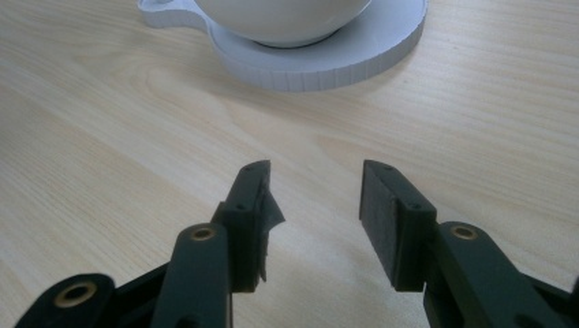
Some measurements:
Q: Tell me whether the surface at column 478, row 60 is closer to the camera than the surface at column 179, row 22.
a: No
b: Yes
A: b
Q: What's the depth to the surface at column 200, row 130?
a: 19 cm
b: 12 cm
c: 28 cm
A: a
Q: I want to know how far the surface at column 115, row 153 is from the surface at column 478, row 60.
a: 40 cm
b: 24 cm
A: b
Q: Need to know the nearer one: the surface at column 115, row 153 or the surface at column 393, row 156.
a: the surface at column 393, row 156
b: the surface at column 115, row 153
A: a
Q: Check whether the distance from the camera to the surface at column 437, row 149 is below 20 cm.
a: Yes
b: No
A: a
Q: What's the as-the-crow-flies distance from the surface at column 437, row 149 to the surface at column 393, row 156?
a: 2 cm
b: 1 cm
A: a
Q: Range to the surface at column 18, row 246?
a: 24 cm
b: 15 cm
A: b
